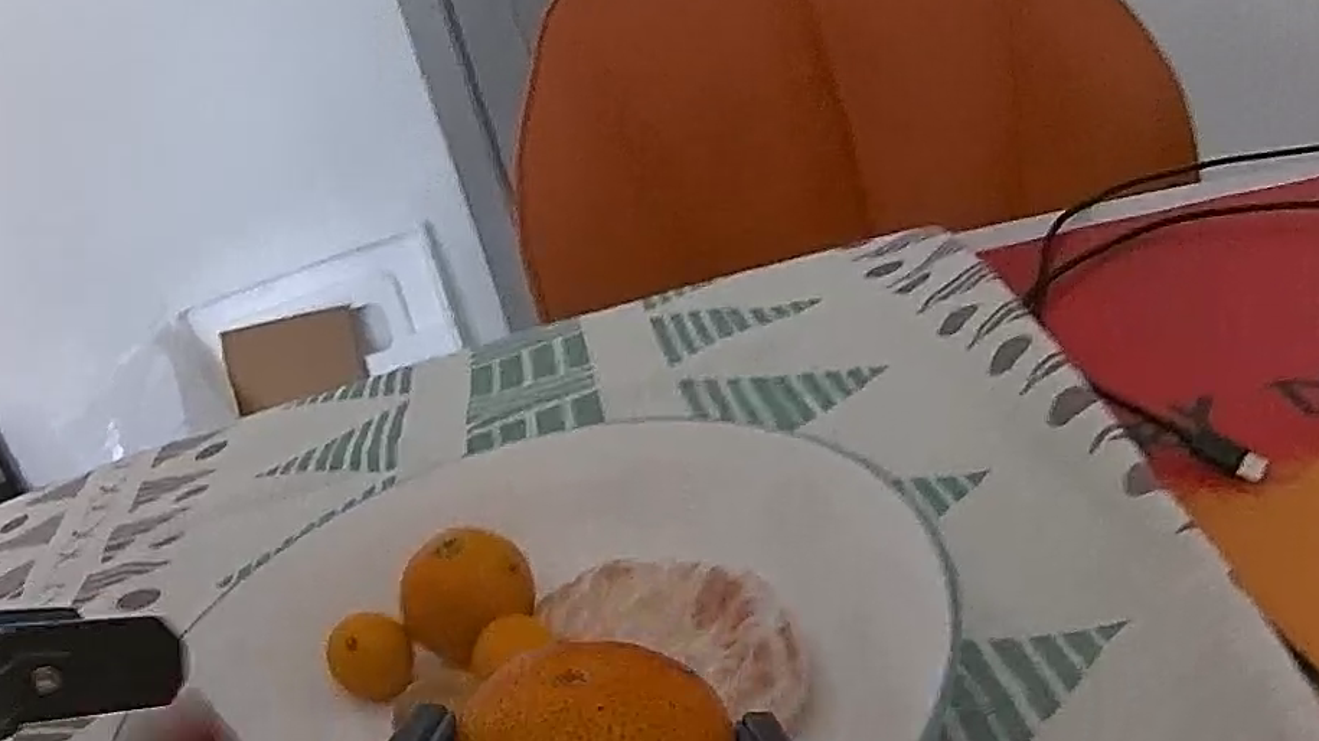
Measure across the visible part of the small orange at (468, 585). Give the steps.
Real span ≈ 3.7 cm
Edge pixels: (409, 632), (516, 548)
Span in the image = sqrt((516 - 409)^2 + (632 - 548)^2) = 136 px
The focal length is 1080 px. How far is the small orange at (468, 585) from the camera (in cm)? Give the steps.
Depth = focal length * real span / span in the image = 1080 * 3.7 / 136 = 29.4 cm
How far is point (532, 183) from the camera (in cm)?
68.0
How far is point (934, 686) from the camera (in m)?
0.19
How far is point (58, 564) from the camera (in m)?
0.45
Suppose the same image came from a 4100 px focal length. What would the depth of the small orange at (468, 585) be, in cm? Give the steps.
Depth = focal length * real span / span in the image = 4100 * 3.7 / 136 = 111.5 cm
